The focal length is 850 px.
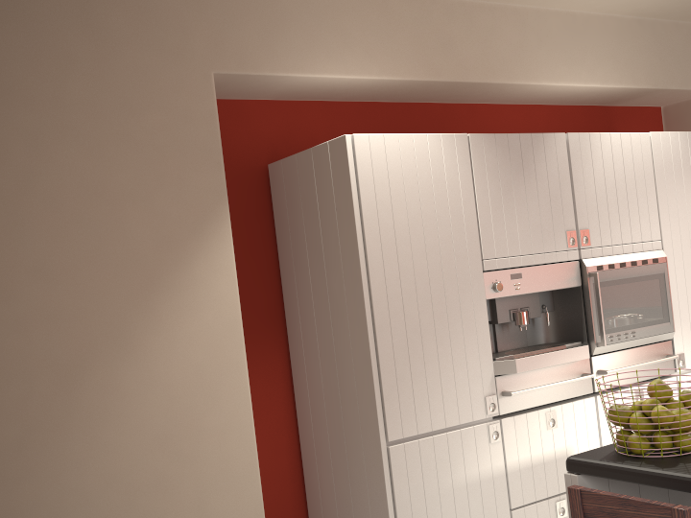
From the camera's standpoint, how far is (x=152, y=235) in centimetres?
335

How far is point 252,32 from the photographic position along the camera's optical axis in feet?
12.0

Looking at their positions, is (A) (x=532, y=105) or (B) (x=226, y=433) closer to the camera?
(B) (x=226, y=433)

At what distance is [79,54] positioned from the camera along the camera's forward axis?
326cm

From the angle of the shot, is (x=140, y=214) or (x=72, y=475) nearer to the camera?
(x=72, y=475)

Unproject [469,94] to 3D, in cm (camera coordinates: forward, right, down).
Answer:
(460, 67, -88)

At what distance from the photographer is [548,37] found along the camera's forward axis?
4604mm

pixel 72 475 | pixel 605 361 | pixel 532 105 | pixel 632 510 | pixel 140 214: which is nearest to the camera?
pixel 632 510

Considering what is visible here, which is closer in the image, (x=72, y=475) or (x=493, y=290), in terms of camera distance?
(x=72, y=475)

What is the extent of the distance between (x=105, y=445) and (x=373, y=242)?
1330mm

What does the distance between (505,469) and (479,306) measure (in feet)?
2.47

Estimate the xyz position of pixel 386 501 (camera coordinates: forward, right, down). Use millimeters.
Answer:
(3476, 168, 1000)

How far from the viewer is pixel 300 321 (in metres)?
3.96

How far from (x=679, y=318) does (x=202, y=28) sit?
2870 millimetres

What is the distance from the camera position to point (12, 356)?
303 centimetres

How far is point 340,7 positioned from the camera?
3907 millimetres

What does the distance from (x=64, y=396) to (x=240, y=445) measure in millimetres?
744

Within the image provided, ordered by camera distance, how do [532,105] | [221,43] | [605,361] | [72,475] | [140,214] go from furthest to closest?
[532,105] > [605,361] > [221,43] > [140,214] > [72,475]

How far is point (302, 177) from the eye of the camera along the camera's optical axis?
383 centimetres

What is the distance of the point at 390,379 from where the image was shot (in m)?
3.52

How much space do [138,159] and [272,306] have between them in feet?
3.49

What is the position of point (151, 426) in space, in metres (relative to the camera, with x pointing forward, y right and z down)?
(3.28, -0.75, 0.65)

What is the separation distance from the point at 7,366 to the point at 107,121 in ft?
3.27
